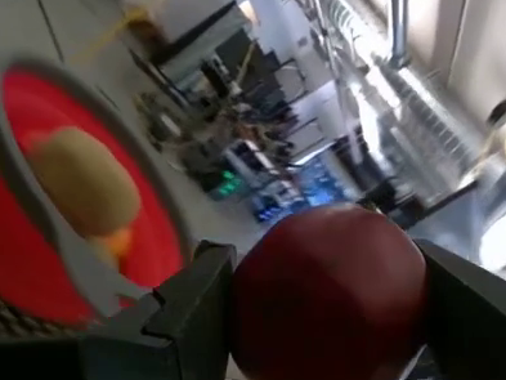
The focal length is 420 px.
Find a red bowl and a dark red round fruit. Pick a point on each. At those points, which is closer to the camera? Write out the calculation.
Red bowl: at (13, 237), depth ≈ 20.6 cm
Dark red round fruit: at (327, 287), depth ≈ 7.7 cm
Comparison: 7.7 < 20.6
Closer to the camera: dark red round fruit
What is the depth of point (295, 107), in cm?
550.3
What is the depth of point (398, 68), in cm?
454.5
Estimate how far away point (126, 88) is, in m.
4.636
